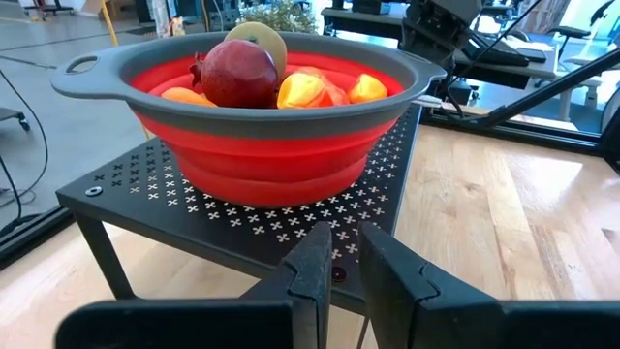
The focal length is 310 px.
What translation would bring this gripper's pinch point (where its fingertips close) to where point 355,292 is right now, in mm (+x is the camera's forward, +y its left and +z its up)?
(46, -11, -37)

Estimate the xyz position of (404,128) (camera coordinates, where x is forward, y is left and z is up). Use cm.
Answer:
(32.2, -9.5, 5.1)

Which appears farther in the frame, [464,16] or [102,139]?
[102,139]

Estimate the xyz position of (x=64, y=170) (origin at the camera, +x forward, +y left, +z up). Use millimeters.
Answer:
(1879, 1498, 48)

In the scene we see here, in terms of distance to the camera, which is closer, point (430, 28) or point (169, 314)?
point (169, 314)

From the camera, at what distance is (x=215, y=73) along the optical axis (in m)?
0.183

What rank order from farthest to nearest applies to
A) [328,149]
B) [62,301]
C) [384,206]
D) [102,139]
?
[102,139] > [62,301] > [384,206] > [328,149]

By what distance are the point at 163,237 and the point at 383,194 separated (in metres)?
0.145

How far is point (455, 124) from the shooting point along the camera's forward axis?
2.136 ft

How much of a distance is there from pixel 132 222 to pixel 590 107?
1919 mm

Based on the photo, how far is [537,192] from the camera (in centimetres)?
48.0

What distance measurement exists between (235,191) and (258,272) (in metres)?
0.048

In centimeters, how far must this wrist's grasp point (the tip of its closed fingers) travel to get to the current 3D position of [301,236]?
7.8

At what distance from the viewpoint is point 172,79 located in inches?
9.48

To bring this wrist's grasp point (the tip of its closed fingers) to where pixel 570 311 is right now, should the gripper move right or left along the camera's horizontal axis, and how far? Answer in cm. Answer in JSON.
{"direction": "right", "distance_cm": 1.9}

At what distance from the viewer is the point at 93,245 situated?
23.6 cm

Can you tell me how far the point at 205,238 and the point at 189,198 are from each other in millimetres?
42

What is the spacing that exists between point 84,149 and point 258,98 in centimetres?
240.9

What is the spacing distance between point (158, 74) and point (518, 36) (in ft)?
4.271

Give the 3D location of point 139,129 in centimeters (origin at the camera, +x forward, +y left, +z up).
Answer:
(238.3, 131.5, 37.2)

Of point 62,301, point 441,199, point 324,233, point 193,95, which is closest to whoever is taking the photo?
point 324,233

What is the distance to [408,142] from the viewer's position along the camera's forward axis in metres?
0.295

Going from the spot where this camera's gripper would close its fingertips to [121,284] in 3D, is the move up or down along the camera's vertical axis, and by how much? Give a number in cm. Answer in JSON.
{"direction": "down", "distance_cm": 7.4}

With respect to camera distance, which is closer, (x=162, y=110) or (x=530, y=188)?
(x=162, y=110)

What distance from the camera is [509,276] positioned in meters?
0.337

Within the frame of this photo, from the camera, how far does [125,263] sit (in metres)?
0.327

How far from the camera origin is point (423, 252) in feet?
1.190
